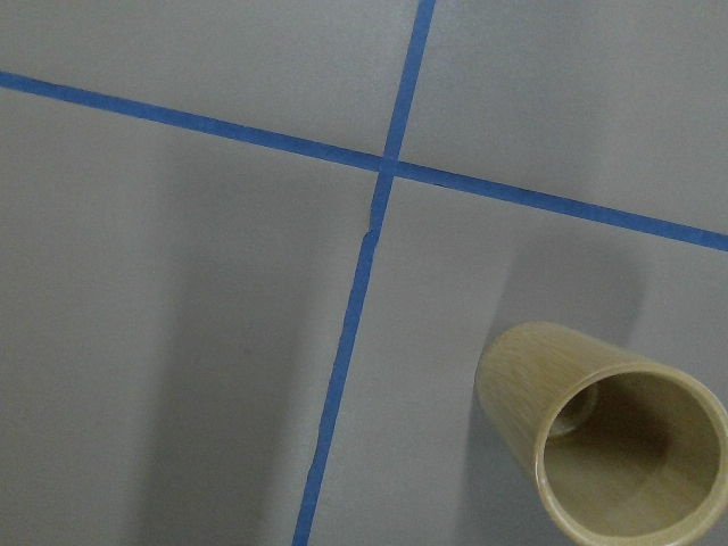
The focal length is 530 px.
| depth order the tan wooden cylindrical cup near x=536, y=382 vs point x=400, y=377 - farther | Point x=400, y=377 |
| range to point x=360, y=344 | 34.6 cm |
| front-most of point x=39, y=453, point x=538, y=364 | Point x=538, y=364 |
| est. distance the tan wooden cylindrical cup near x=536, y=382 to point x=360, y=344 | 11.7 cm |
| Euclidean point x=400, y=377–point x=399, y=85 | 18.9 cm |
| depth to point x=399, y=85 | 33.7 cm |
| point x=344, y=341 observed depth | 34.6 cm |
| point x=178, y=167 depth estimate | 34.3 cm |
